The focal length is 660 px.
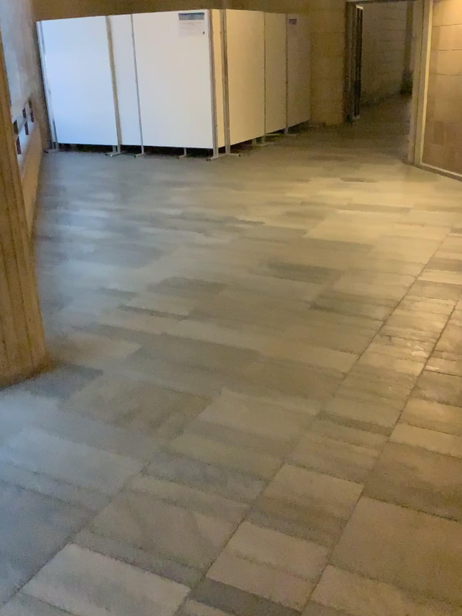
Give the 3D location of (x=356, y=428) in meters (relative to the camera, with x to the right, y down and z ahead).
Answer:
(0.50, 0.48, 2.61)

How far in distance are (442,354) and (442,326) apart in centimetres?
35

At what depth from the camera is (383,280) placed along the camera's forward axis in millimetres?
4216

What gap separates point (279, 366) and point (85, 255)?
220 centimetres

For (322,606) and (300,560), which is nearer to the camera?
(322,606)

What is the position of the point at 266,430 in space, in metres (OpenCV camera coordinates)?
(0.14, 0.49, 2.62)

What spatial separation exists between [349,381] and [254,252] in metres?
1.99

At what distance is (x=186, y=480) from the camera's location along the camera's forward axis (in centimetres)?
233

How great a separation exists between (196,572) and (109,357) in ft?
5.03

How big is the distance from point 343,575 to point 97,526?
2.58ft

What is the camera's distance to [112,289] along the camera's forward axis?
4.16 metres

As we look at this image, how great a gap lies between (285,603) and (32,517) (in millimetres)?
882

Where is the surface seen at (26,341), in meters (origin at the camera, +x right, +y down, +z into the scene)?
(-0.96, 0.16, 3.07)

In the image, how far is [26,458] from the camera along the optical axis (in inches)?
97.2

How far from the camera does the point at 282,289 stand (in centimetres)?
410

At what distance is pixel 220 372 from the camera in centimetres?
309

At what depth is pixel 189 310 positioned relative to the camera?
381 cm

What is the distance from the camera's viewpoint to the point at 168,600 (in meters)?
1.82

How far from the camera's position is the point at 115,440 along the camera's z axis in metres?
2.58
